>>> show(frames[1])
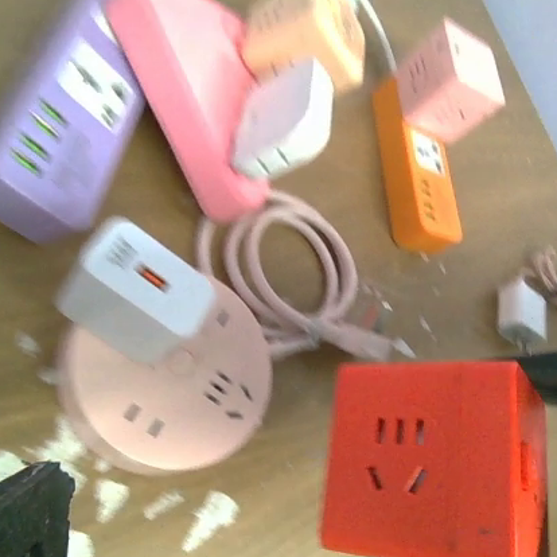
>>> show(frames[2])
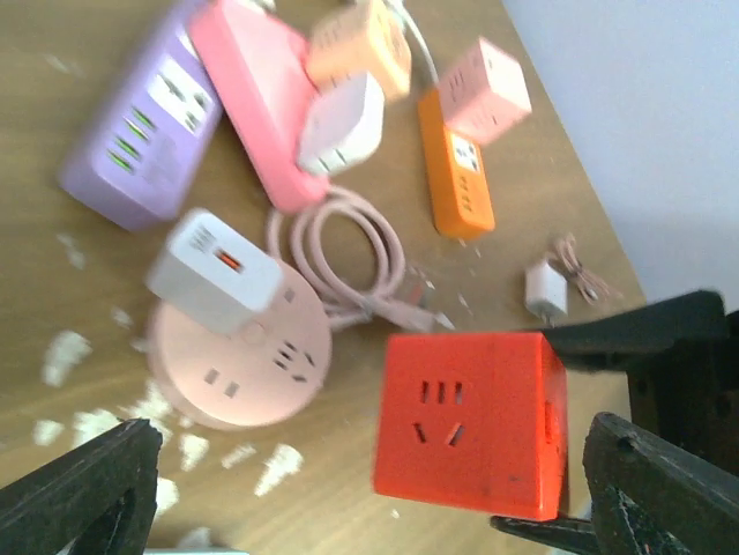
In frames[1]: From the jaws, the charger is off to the left as seen in the photo.
